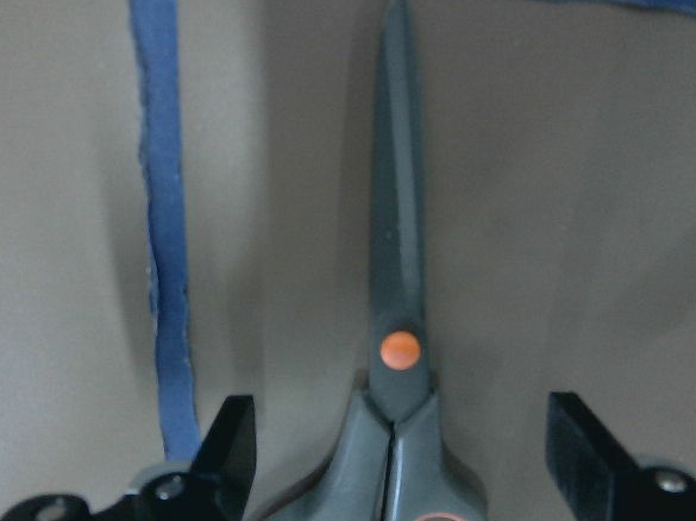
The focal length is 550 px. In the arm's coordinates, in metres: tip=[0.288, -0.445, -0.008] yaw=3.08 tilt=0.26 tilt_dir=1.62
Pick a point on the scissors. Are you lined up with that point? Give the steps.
Scissors: at (388, 485)
Where the gripper would land: (398, 452)
Error right in the picture ≈ -0.003 m
Error up in the picture ≈ -0.010 m
Picture right, in the arm's axes = (cos(yaw), sin(yaw)) = (cos(3.08), sin(3.08)) = (-0.998, 0.062)
Picture up, in the arm's axes = (-sin(yaw), cos(yaw)) = (-0.062, -0.998)
Move = error right × picture right + error up × picture up = -0.003 × (-0.998, 0.062) + (-0.010) × (-0.062, -0.998) = (0.004, 0.010) m
Goal = tip + move = (0.288, -0.445) + (0.004, 0.010) = (0.292, -0.435) m
Distance to move = √(0.004² + 0.010²) = 0.011 m
Lined up (within 0.02 m)? 0.011 < 0.02, so yes
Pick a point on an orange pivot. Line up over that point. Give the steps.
Orange pivot: at (401, 347)
Where the gripper would land: (398, 452)
Error right in the picture ≈ 0.000 m
Error up in the picture ≈ 0.038 m
Picture right, in the arm's axes = (cos(yaw), sin(yaw)) = (cos(3.08), sin(3.08)) = (-0.998, 0.062)
Picture up, in the arm's axes = (-sin(yaw), cos(yaw)) = (-0.062, -0.998)
Move = error right × picture right + error up × picture up = 0.000 × (-0.998, 0.062) + 0.038 × (-0.062, -0.998) = (-0.002, -0.038) m
Goal = tip + move = (0.288, -0.445) + (-0.002, -0.038) = (0.286, -0.483) m
Distance to move = √((-0.002)² + (-0.038)²) = 0.038 m
Lined up to begin with (within 0.02 m)? 0.038 ≥ 0.02, so no
